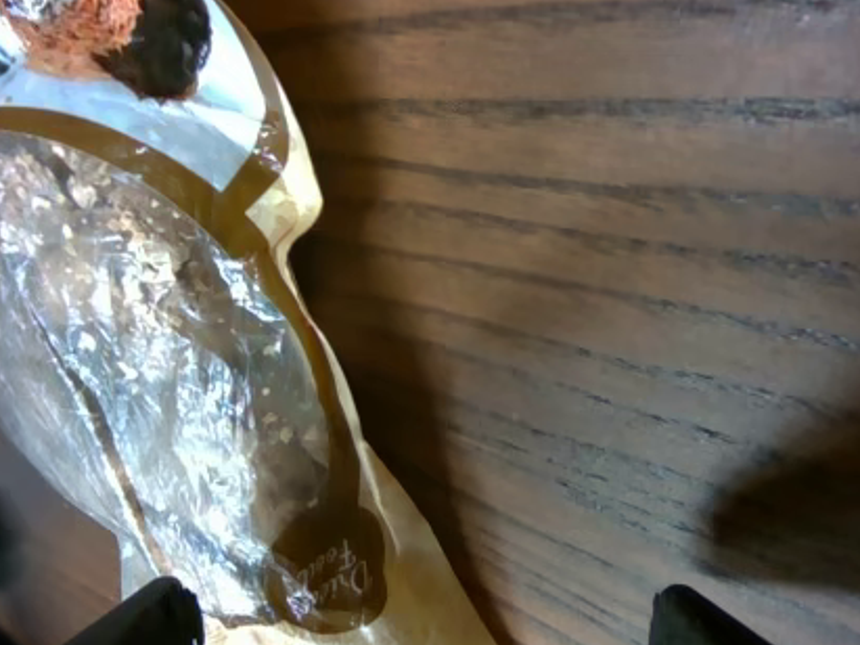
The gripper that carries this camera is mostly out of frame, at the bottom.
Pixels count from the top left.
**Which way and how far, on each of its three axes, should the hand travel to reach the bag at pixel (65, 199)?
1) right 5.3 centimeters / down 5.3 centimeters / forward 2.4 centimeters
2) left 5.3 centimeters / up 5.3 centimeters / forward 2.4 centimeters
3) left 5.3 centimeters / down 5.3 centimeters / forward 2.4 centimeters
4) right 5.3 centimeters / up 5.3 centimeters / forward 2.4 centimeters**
2

